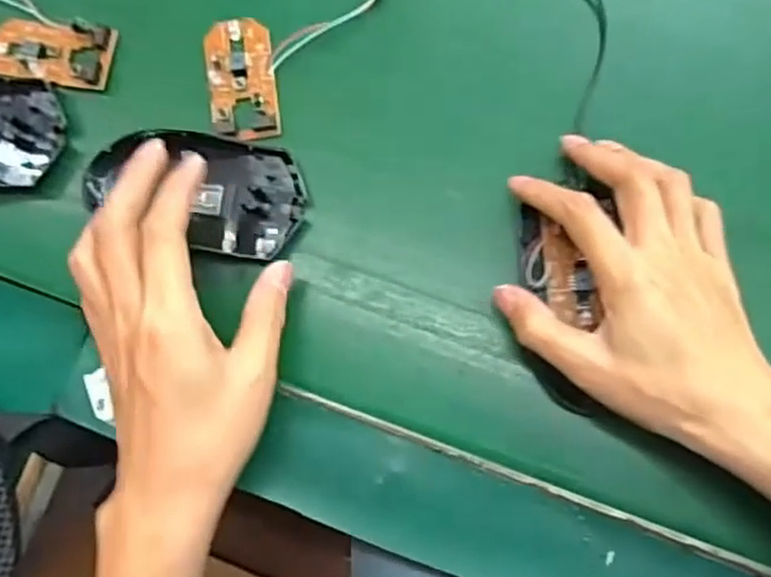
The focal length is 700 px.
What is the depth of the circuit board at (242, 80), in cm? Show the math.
Endpoints: (235, 18), (247, 141)
True size ≈ 6.6 cm
Size in the image = √((247 − 235)² + (141 − 18)²) = 124 px
Distance = focal length × true size / size in the image = 700 × 6.6 / 124 = 37.3 cm
